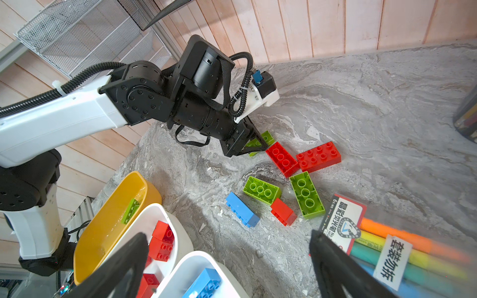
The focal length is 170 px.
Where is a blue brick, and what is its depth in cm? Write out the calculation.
Pixel: (244, 213)
Opposite edges: (227, 197), (255, 225)
Span in pixels = √((255 - 227)² + (225 - 197)²) = 40 px
True span ≈ 6.8 cm
Depth = focal length · true span / span in pixels = 170 · 6.8 / 40 = 28.9 cm
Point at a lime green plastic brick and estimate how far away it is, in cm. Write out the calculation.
Pixel: (308, 200)
Opposite edges: (297, 199), (316, 191)
Span in pixels = √((316 - 297)² + (199 - 191)²) = 21 px
True span ≈ 3.2 cm
Depth = focal length · true span / span in pixels = 170 · 3.2 / 21 = 25.9 cm
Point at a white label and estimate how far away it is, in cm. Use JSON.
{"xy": [390, 268], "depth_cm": 18.6}
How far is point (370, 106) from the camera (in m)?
0.307
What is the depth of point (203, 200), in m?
0.389
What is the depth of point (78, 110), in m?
0.212
